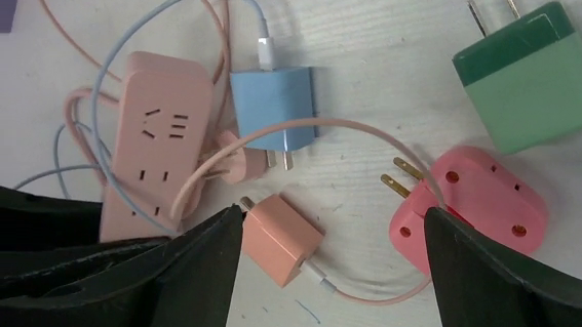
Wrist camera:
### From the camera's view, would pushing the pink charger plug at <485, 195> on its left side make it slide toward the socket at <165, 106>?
no

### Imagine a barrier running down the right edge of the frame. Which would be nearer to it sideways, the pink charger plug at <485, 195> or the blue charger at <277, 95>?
the pink charger plug

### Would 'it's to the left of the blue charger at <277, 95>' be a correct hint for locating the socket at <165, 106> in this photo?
yes

